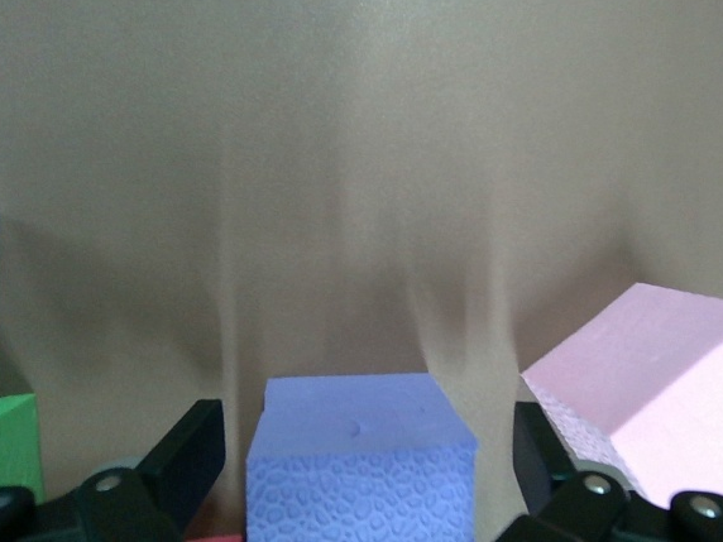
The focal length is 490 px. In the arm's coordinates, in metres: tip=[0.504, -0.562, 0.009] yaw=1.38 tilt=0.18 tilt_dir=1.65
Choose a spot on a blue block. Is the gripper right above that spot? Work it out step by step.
Blue block: pixel (360, 459)
Where the gripper would land: (368, 429)
Offset right in the image ≈ -0.007 m
Offset up in the image ≈ 0.011 m (as if seen from straight overhead; perspective puts the point's pixel below the landing spot)
Image right, in the arm's axes = (cos(yaw), sin(yaw)) = (cos(1.38), sin(1.38)) = (0.190, 0.982)
Image up, in the arm's axes = (-sin(yaw), cos(yaw)) = (-0.982, 0.190)
Move = offset right * image right + offset up * image up = -0.007 * (0.190, 0.982) + 0.011 * (-0.982, 0.190) = (-0.012, -0.005) m
New position = tip + move = (0.504, -0.562) + (-0.012, -0.005) = (0.492, -0.567) m
Distance to move = sqrt((-0.012)^2 + (-0.005)^2) = 0.013 m
Lined up (within 0.02 m)? 0.013 < 0.02, so yes
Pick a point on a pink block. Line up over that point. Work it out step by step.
Pink block: pixel (675, 389)
Where the gripper would land: (368, 429)
Offset right in the image ≈ 0.084 m
Offset up in the image ≈ 0.020 m
Image right, in the arm's axes = (cos(yaw), sin(yaw)) = (cos(1.38), sin(1.38)) = (0.190, 0.982)
Image up, in the arm's axes = (-sin(yaw), cos(yaw)) = (-0.982, 0.190)
Move = offset right * image right + offset up * image up = 0.084 * (0.190, 0.982) + 0.020 * (-0.982, 0.190) = (-0.004, 0.086) m
New position = tip + move = (0.504, -0.562) + (-0.004, 0.086) = (0.500, -0.476) m
Distance to move = sqrt((-0.004)^2 + 0.086^2) = 0.086 m
Lined up to begin with (within 0.02 m)? 0.086 >= 0.02, so no
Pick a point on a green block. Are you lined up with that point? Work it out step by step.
Green block: pixel (14, 421)
Where the gripper would land: (368, 429)
Offset right in the image ≈ -0.111 m
Offset up in the image ≈ 0.009 m
Image right, in the arm's axes = (cos(yaw), sin(yaw)) = (cos(1.38), sin(1.38)) = (0.190, 0.982)
Image up, in the arm's axes = (-sin(yaw), cos(yaw)) = (-0.982, 0.190)
Move = offset right * image right + offset up * image up = -0.111 * (0.190, 0.982) + 0.009 * (-0.982, 0.190) = (-0.030, -0.107) m
New position = tip + move = (0.504, -0.562) + (-0.030, -0.107) = (0.474, -0.669) m
Distance to move = sqrt((-0.030)^2 + (-0.107)^2) = 0.111 m
Lined up (within 0.02 m)? 0.111 >= 0.02, so no
